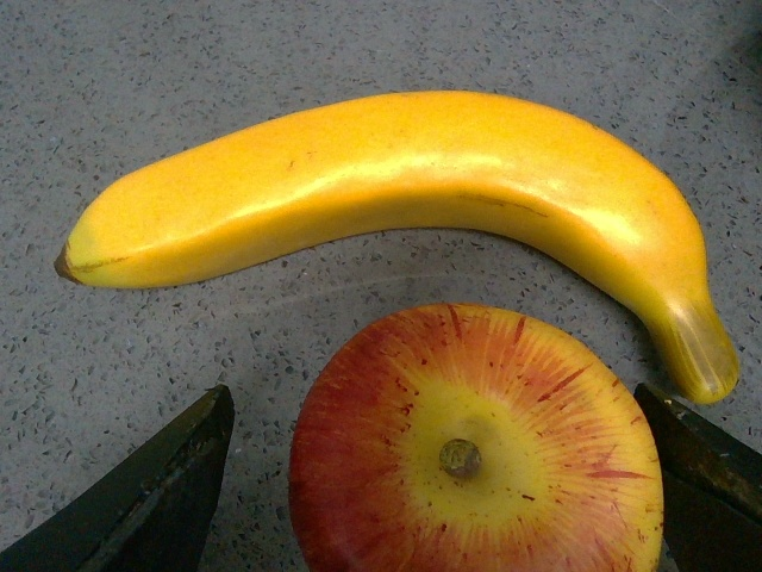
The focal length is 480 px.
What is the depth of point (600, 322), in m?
0.145
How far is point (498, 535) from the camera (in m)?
0.071
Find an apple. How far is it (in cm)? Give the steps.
Pixel: (467, 440)
Edge pixels: (293, 437), (651, 437)
Apparent size = 651 - 293 = 358 px
Actual size ≈ 6.0 cm
Distance from the camera = focal length · actual size / apparent size = 480 · 6.0 / 358 = 8.0 cm
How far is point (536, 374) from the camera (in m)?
0.081
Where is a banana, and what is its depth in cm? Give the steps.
Pixel: (517, 169)
Edge pixels: (156, 163), (706, 269)
Apparent size = √((706 - 156)² + (269 - 163)²) = 560 px
Actual size ≈ 15.4 cm
Distance from the camera = focal length · actual size / apparent size = 480 · 15.4 / 560 = 13.2 cm
